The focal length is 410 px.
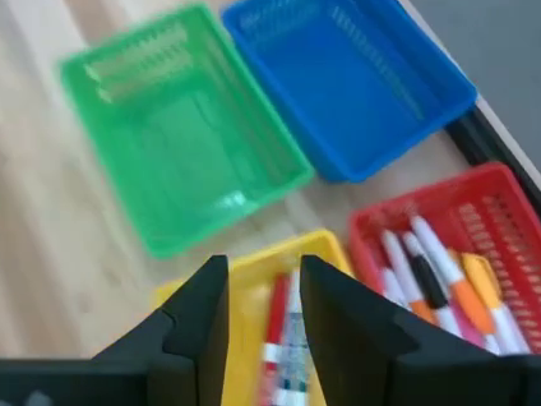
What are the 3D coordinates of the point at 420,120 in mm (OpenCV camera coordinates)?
(114, -64, 332)

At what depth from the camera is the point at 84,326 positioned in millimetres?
272

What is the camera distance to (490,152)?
32.6 cm

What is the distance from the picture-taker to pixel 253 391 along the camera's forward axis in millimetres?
273

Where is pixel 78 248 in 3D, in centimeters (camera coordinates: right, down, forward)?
(-13.8, 3.3, 28.5)

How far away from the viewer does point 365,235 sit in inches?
11.85

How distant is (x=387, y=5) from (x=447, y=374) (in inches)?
12.36

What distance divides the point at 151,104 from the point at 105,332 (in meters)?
0.174

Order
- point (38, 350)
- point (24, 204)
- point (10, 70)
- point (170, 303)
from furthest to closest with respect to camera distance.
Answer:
1. point (10, 70)
2. point (24, 204)
3. point (38, 350)
4. point (170, 303)

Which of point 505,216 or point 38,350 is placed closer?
point 38,350

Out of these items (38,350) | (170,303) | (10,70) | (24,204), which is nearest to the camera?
(170,303)

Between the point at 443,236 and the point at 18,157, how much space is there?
0.323 metres

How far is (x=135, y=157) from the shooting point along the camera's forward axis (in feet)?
1.001

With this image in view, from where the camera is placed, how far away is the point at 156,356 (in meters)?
0.057

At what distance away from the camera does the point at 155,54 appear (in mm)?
296

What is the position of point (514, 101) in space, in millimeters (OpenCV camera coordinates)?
(734, -308, 1330)

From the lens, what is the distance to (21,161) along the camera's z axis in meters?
0.295

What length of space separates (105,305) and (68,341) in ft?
0.110

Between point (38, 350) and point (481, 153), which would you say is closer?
point (38, 350)

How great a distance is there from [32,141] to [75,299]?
127 millimetres

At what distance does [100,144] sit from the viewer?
0.251 metres

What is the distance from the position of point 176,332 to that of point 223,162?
255 millimetres

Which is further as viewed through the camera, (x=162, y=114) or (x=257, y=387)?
(x=162, y=114)
